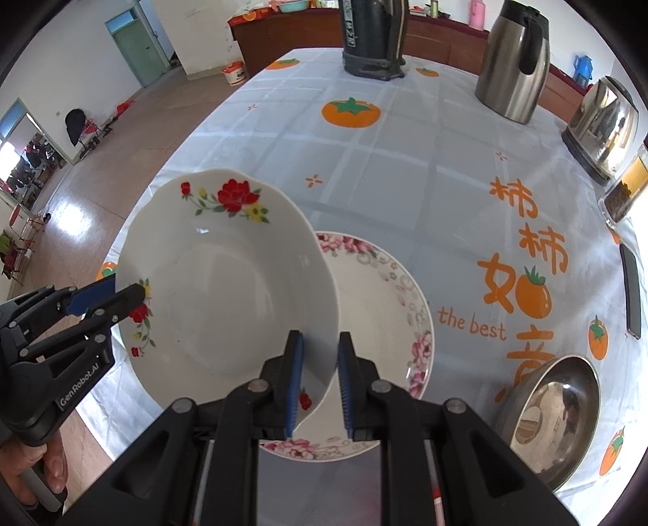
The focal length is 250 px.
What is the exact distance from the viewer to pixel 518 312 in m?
0.18

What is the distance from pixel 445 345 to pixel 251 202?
18.6 centimetres

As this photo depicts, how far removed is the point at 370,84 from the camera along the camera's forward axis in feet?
1.14

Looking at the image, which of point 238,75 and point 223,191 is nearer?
point 223,191

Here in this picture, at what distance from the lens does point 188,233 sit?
5.99 inches

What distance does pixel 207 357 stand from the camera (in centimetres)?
15.6

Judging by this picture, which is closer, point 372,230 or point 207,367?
point 207,367

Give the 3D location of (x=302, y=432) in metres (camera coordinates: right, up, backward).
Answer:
(-0.011, -0.120, -0.164)

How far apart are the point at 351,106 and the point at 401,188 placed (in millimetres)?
189

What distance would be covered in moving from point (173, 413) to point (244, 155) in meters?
0.33

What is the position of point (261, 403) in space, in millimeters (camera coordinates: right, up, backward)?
(-18, -41, -72)

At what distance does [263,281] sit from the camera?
0.475 feet

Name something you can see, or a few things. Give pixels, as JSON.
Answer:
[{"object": "jugs", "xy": [514, 61]}]

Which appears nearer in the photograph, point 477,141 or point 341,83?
point 477,141

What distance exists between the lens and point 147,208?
140 mm

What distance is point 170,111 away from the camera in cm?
220.4

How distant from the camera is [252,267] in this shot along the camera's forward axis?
0.15 meters

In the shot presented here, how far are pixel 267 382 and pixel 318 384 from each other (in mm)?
42
